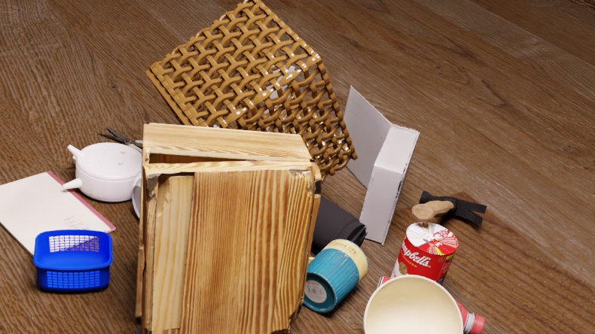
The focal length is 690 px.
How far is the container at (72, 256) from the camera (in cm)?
106.9
